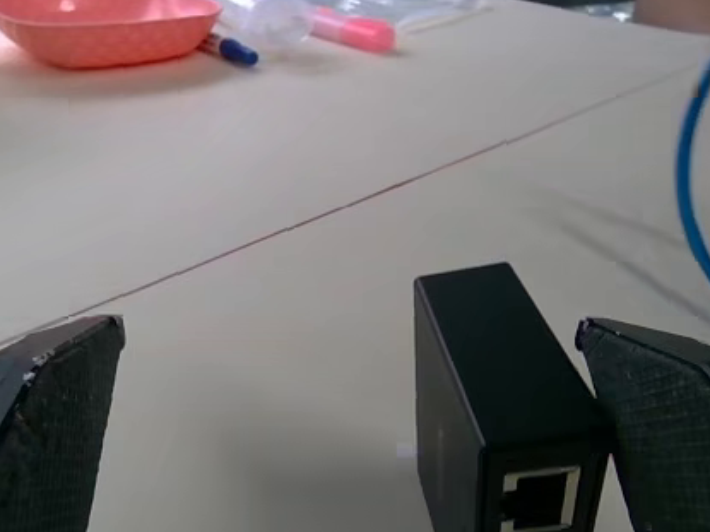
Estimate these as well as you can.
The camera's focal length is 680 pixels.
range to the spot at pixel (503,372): 11 centimeters
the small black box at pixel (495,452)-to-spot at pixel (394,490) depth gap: 6 centimeters
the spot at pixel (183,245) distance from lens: 25 centimeters
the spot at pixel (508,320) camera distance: 12 centimeters
